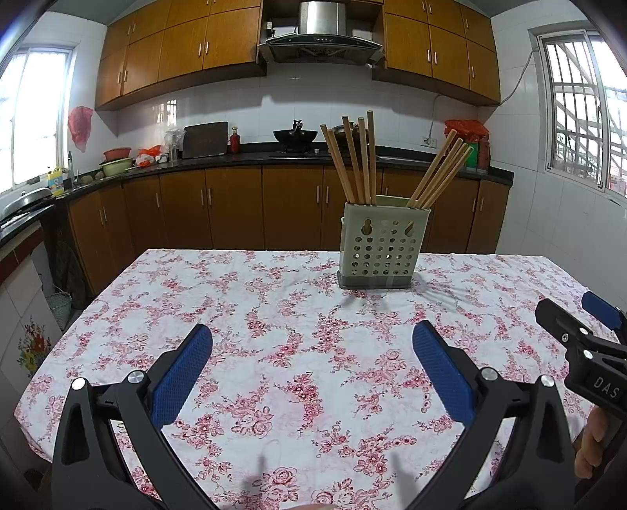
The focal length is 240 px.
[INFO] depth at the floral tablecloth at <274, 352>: 27 cm
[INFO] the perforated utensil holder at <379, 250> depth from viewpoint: 37 cm
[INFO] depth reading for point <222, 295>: 37 cm
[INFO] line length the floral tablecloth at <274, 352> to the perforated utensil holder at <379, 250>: 22 cm
